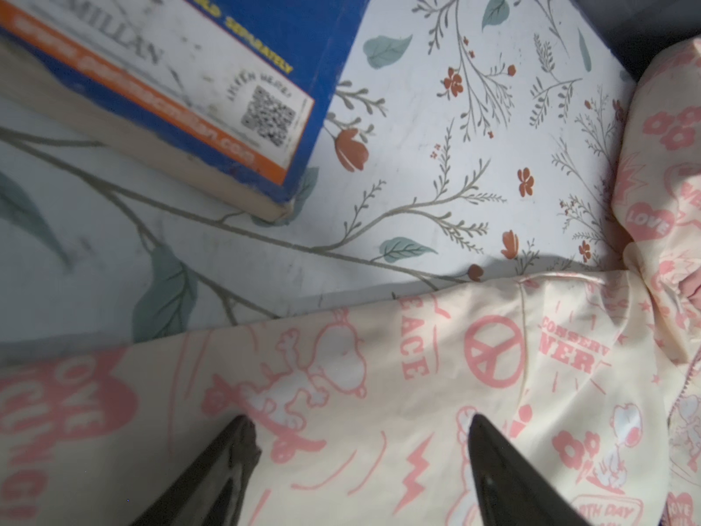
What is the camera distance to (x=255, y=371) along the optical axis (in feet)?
0.327

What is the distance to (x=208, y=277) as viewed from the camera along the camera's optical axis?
9.7 cm

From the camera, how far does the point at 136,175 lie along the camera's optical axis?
0.295 feet

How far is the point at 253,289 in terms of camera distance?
10.3cm

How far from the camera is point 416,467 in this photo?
0.118 meters

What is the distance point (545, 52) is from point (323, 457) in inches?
9.96

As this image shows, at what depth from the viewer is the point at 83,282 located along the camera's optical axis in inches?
3.28

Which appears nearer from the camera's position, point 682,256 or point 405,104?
point 405,104

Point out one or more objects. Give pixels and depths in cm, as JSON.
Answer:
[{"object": "blue book", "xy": [164, 92], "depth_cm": 7.1}, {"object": "sleeve fabric", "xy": [393, 364], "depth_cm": 12.0}]

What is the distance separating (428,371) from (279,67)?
0.117 meters

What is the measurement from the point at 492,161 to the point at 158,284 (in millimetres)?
166

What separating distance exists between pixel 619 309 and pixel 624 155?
109 mm

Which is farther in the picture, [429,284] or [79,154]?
[429,284]

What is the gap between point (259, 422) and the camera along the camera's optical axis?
3.85 inches

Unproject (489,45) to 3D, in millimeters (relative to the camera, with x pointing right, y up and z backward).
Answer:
(79, 116, -165)

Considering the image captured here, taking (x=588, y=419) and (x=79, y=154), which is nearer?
(x=79, y=154)

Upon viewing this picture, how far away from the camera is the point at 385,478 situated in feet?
0.371

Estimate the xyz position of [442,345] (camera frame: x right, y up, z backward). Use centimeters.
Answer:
(4.1, -3.4, -13.0)
